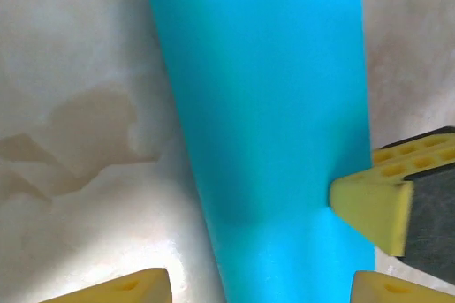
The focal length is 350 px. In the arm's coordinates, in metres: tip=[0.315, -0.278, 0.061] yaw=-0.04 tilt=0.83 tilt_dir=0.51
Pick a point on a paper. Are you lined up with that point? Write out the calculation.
Paper: at (264, 122)
Where the gripper would land if it went straight down: (175, 247)
Offset right in the picture ≈ 0.022 m
Offset up in the picture ≈ 0.046 m
Picture right, in the arm's axes = (cos(yaw), sin(yaw)) = (cos(-0.04), sin(-0.04)) = (0.999, -0.040)
Picture up, in the arm's axes = (-sin(yaw), cos(yaw)) = (0.040, 0.999)
Move = offset right × picture right + offset up × picture up = 0.022 × (0.999, -0.040) + 0.046 × (0.040, 0.999) = (0.024, 0.045) m
Target = tip + move = (0.315, -0.278) + (0.024, 0.045) = (0.339, -0.233) m
Length of the move = √(0.024² + 0.045²) = 0.051 m
Lined up (within 0.02 m)? 0.051 ≥ 0.02, so no
